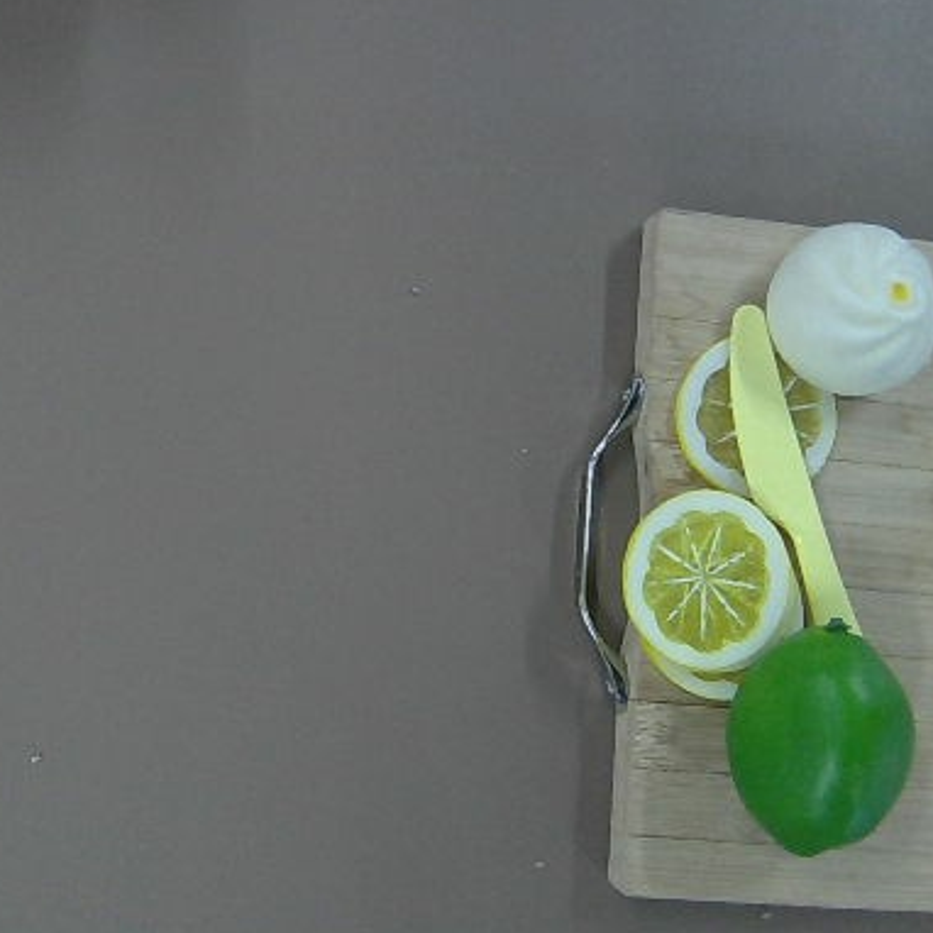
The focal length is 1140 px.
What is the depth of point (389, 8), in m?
0.418
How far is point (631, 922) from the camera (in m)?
0.391
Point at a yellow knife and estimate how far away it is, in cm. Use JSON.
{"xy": [770, 440], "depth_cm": 39.0}
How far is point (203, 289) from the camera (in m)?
0.398
